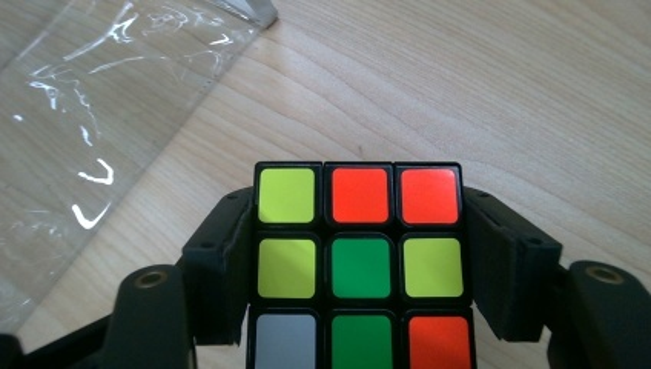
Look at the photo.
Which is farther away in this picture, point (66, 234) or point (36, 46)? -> point (36, 46)
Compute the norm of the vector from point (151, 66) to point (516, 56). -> 0.183 m
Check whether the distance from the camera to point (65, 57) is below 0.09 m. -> no
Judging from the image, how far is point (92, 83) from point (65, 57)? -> 0.025 m
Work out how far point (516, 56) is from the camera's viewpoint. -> 0.160 m
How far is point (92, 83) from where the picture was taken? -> 0.174 m
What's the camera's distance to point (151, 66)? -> 0.173 m
